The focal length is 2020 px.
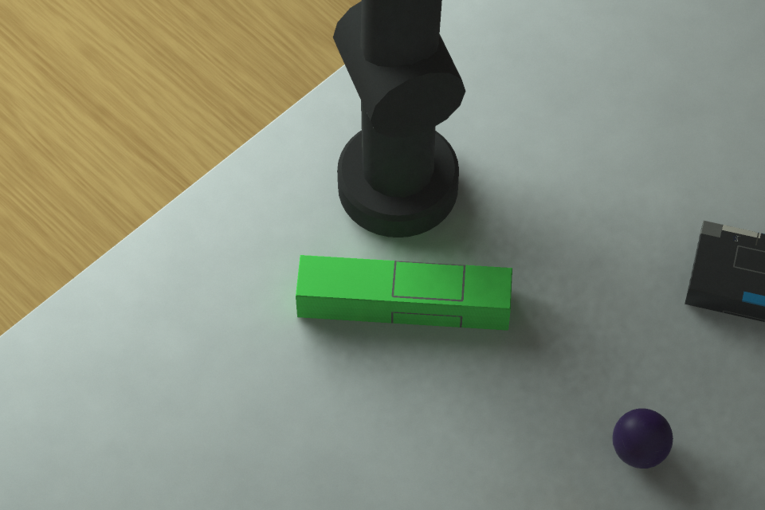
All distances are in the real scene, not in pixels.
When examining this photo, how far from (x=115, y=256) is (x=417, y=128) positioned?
0.31m

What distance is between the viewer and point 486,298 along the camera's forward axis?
1.74m

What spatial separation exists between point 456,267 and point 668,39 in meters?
0.35

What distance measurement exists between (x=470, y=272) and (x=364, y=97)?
198 mm

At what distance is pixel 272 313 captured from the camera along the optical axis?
1.78 m

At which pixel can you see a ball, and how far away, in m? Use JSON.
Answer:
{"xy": [642, 438], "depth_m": 1.661}

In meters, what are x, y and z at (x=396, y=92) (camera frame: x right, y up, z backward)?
(0.011, 0.132, -1.630)

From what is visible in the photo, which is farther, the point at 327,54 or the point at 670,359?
the point at 327,54

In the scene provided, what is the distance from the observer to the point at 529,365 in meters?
1.75

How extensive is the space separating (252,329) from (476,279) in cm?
20.2

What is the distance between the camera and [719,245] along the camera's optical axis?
5.838 feet

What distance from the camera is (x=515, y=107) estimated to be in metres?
1.89

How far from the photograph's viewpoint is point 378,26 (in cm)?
159.4

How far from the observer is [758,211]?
1.83 meters

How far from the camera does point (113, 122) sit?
2629 mm

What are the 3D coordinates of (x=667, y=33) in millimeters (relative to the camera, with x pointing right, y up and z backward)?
(273, 212, -1934)

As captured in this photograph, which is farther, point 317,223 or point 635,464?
point 317,223

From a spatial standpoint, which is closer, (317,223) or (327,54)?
(317,223)
